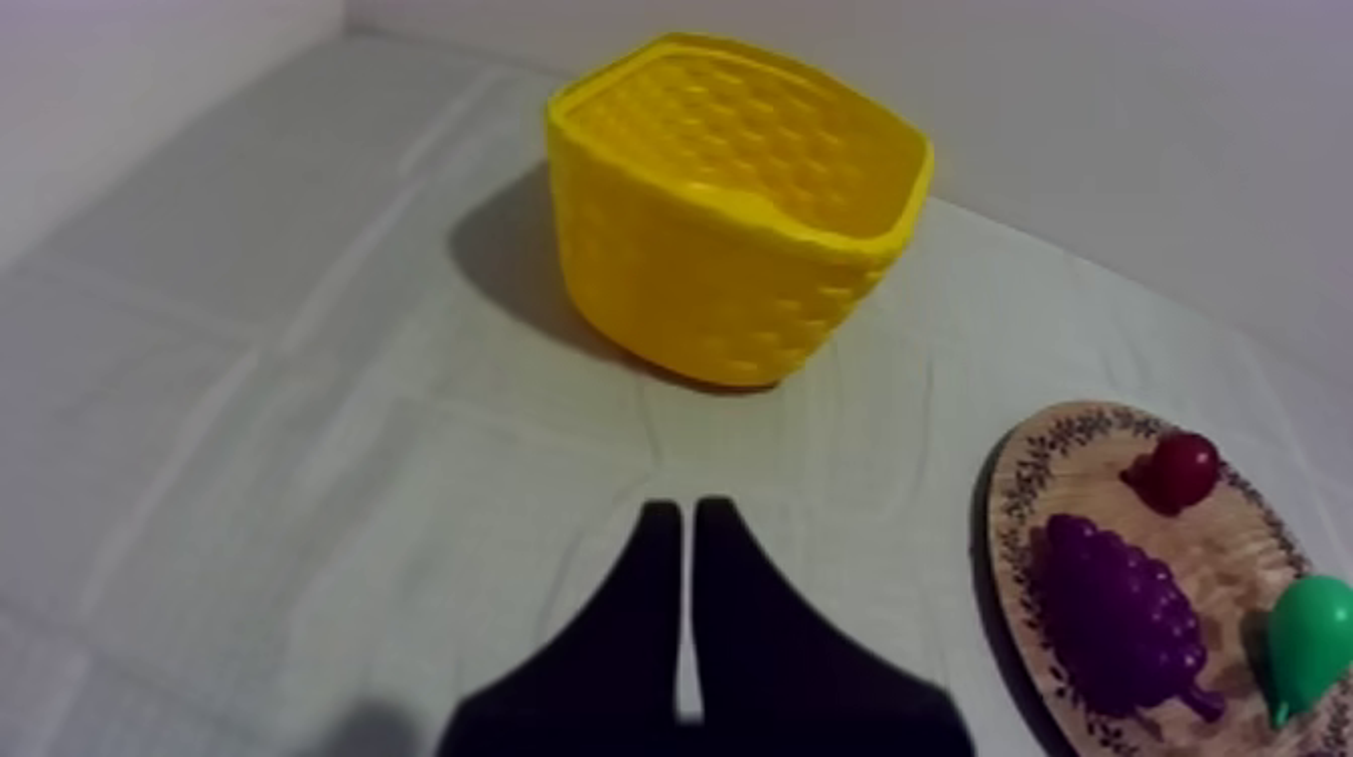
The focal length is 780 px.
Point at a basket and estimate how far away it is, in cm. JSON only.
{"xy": [705, 292], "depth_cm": 36.1}
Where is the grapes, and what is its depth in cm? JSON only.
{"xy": [1118, 617], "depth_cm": 30.9}
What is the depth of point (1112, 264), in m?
0.674
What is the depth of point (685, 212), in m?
0.331
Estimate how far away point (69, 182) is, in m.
0.387
